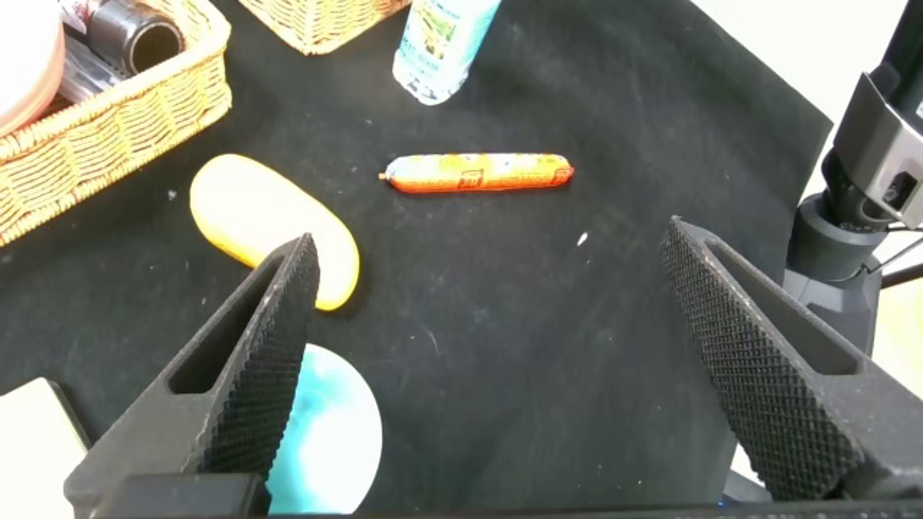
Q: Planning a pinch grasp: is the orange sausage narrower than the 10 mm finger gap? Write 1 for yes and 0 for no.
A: 0
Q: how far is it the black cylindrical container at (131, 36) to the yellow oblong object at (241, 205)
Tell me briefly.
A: Roughly 129 mm in a straight line.
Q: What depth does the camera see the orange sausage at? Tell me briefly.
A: Maybe 357 mm.
